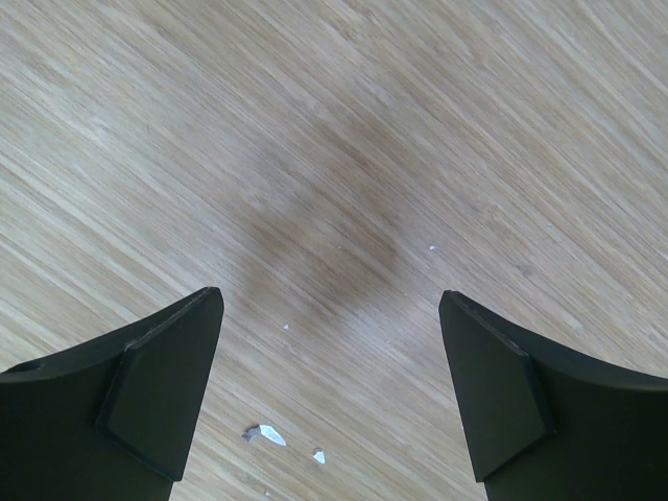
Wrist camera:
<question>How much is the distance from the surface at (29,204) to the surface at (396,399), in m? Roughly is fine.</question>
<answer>0.20 m.</answer>
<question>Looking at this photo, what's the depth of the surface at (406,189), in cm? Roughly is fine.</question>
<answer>19 cm.</answer>
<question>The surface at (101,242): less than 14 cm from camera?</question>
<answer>No.</answer>
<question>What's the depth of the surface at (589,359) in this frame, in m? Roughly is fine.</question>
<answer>0.08 m.</answer>
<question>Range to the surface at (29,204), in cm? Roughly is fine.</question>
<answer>19 cm.</answer>
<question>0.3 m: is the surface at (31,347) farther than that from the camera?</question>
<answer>No.</answer>
